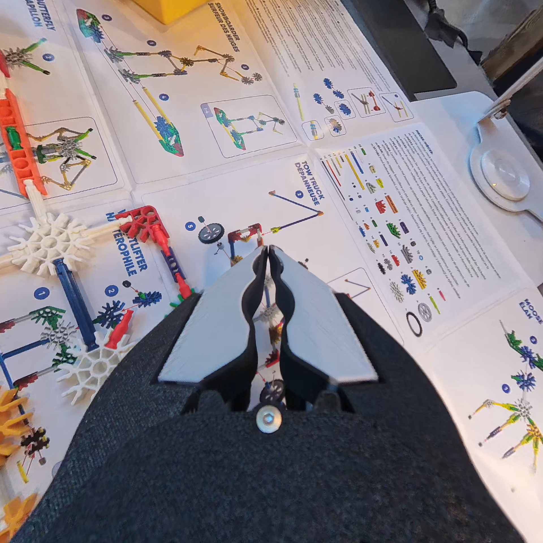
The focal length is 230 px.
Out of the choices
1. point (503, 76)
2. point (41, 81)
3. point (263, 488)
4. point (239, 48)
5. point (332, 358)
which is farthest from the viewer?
point (503, 76)

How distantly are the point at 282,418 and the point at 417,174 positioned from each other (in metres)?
0.253

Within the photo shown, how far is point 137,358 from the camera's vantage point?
6.9cm

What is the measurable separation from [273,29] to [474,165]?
0.247m

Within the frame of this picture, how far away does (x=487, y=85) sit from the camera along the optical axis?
30.1 centimetres

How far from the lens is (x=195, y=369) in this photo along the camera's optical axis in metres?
0.066

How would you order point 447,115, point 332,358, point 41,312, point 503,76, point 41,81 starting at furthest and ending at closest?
1. point 503,76
2. point 447,115
3. point 41,81
4. point 41,312
5. point 332,358

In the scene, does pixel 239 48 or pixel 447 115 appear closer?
pixel 239 48

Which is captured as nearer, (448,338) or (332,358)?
(332,358)

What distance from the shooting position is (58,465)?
0.110 metres

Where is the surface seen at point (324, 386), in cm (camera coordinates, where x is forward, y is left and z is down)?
(6.5, -1.5, 3.3)

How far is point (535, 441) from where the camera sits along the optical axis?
17.3 cm

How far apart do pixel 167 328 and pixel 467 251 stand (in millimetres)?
256

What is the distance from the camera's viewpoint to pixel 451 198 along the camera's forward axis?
222mm

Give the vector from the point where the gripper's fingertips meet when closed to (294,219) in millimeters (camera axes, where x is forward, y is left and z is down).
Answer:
(25, -18, -26)

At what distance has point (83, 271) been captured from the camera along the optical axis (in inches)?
5.30

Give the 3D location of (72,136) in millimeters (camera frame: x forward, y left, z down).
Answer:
(152, 133, -90)

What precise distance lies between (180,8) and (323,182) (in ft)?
0.626

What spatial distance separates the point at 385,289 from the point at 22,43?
317mm

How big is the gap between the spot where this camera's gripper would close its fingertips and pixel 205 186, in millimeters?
70

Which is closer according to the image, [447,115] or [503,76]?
[447,115]

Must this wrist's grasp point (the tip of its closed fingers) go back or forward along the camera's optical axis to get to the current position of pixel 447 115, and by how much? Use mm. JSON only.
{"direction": "forward", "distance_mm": 104}

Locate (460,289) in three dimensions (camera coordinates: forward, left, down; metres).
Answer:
(0.198, -0.164, 0.015)

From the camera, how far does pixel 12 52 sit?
157 mm

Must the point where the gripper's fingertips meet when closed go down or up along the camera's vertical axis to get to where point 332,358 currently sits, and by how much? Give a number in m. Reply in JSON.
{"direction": "down", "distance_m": 0.041}

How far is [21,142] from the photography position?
138 mm

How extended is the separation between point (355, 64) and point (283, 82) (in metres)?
0.096
